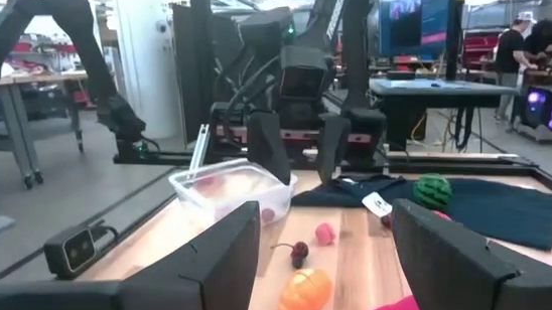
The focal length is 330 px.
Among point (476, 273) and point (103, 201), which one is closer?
point (476, 273)

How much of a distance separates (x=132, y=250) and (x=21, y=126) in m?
3.519

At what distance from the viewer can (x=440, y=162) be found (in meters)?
0.749

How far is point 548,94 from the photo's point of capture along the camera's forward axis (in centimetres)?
378.7

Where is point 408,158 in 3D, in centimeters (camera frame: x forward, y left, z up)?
(78.2, -32.3, -0.8)

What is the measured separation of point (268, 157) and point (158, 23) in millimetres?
4776

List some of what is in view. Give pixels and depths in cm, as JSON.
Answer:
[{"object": "small green melon", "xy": [434, 190], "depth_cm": 52.6}]

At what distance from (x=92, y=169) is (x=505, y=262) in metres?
4.133

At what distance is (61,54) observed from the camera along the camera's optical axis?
397.9 centimetres

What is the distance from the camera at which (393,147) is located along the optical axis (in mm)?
886

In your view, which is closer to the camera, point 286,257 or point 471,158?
point 286,257

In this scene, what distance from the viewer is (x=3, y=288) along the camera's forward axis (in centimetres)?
3.7

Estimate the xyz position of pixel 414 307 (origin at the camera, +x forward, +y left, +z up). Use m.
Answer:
(0.333, -0.145, -0.159)

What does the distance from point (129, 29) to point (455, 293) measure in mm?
4810

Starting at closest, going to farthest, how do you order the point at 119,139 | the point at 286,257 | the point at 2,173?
the point at 286,257 < the point at 119,139 < the point at 2,173

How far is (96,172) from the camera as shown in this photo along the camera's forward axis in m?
3.585

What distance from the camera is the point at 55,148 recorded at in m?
4.473

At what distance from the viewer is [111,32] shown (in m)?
4.187
